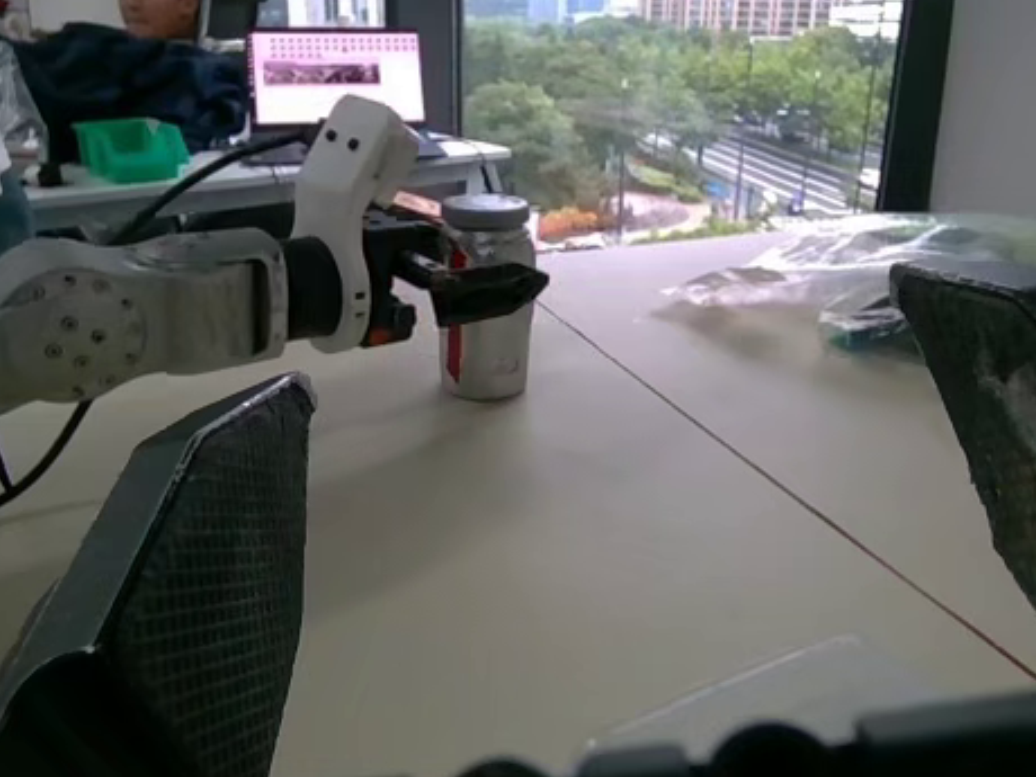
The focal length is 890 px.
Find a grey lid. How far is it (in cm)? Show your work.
Location: (465, 210)
Endpoints: (442, 212), (528, 212)
Span in the image = 528 - 442 = 86 px
Physical span ≈ 4.5 cm
Depth = focal length * physical span / span in the image = 890 * 4.5 / 86 = 46.6 cm
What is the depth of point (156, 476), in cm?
7.4
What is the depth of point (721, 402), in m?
0.521
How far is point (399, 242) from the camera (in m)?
0.430
